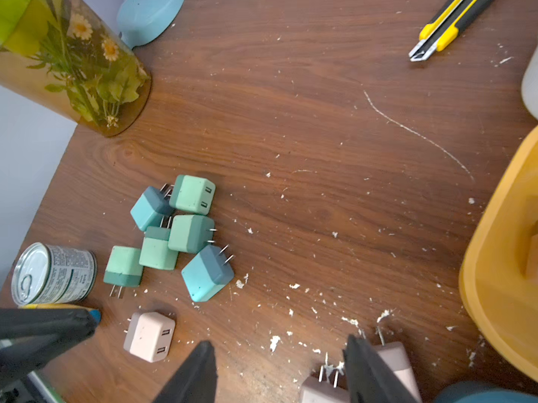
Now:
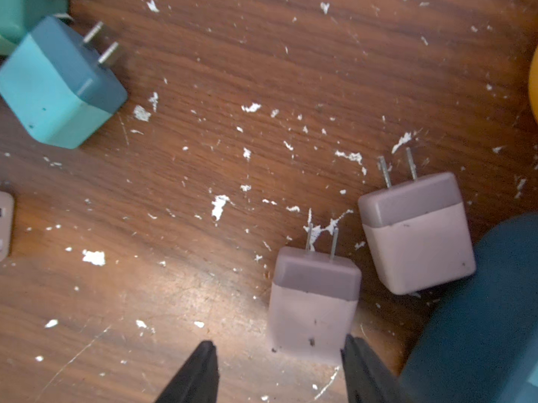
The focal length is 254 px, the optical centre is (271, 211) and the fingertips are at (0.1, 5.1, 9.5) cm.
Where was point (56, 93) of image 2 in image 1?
[205, 280]
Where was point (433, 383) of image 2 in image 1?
out of view
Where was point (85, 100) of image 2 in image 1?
[216, 283]
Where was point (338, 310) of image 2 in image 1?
out of view
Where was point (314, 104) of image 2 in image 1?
[329, 287]
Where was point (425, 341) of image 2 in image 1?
out of view
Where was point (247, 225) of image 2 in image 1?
[289, 357]
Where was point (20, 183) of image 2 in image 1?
[179, 314]
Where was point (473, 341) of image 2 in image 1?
out of view
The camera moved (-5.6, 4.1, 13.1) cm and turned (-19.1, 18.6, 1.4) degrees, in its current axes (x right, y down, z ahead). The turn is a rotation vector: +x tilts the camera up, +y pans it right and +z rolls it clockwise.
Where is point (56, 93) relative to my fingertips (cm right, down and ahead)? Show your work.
Same point in image 1: (205, 280)
Lens distortion: small, but non-square pixels can throw off triangulation
Estimated depth ≈ 13.3 cm
Right of the camera ≈ -11.4 cm
Down from the camera ≈ -5.8 cm
Offset = (right, down, depth) - fingertips = (-11.4, -5.8, 13.3) - (0.1, 5.1, 9.5) = (-11.5, -10.9, 3.8) cm
If I closed now, would that point be between the fingertips? no
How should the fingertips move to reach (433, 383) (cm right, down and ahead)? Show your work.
Same point in image 1: out of view, so can't triangulate
Estimated depth ≈ 10.9 cm
Right of the camera ≈ 6.9 cm
Down from the camera ≈ 6.9 cm
Offset = (right, down, depth) - fingertips = (6.9, 6.9, 10.9) - (0.1, 5.1, 9.5) = (6.8, 1.8, 1.4) cm
If I closed now, would that point be between the fingertips? no
